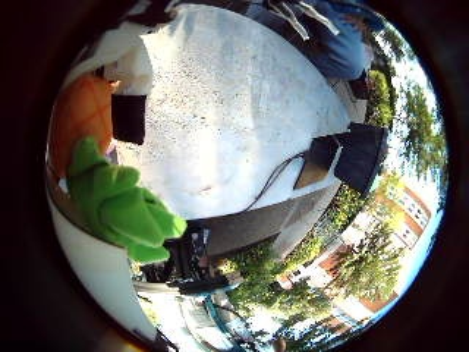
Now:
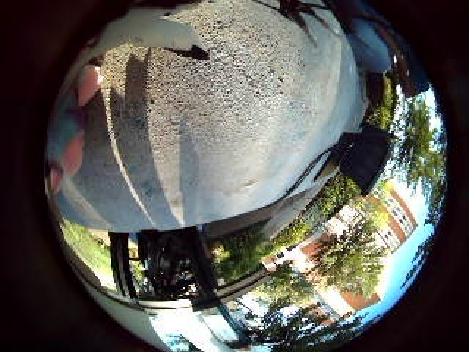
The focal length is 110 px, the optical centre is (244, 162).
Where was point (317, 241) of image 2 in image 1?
[334, 254]
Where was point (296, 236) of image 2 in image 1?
[311, 251]
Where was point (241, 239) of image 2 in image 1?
[248, 256]
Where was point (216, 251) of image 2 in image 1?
[221, 267]
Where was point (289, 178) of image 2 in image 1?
[251, 185]
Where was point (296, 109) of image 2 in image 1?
[226, 132]
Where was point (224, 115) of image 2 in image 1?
[174, 146]
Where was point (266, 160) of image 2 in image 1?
[214, 170]
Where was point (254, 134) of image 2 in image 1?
[196, 153]
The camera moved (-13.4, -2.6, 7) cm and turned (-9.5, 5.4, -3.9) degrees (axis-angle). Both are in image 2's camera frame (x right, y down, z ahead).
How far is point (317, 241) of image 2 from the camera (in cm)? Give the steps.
Same point in image 1: (334, 254)
Lens distortion: too large to triangulate
Depth ≈ 380.4 cm
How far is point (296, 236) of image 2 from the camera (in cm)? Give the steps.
Same point in image 1: (311, 251)
Lens distortion: too large to triangulate
Depth ≈ 402.5 cm
